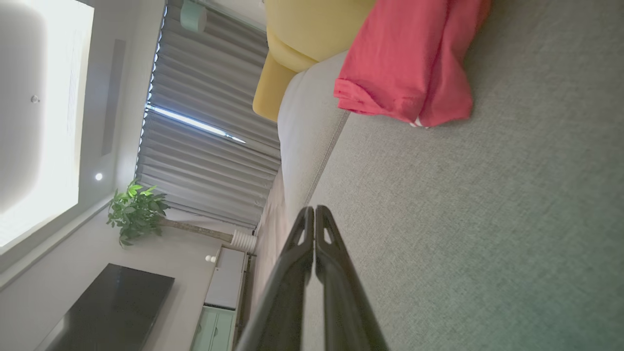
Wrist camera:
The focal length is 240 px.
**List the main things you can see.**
Sofa, red cloth, yellow cushions, curtains, plant, TV, ceiling light, gripper

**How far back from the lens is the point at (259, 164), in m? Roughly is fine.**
~3.8 meters.

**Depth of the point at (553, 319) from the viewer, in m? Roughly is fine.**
~0.1 meters.

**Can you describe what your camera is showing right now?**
A tilted view of a living room shows a folded red cloth on a grey sofa with yellow cushions, with a plant, a dark TV and closed grey curtains in the background.

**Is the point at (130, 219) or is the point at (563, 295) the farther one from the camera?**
The point at (130, 219).

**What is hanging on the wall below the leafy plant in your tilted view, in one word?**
TV

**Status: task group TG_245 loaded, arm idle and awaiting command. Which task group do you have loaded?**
The loaded task group is TG_245.

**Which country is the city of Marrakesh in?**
Marrakesh is in Morocco.

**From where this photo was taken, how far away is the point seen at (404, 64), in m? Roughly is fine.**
~0.2 meters.

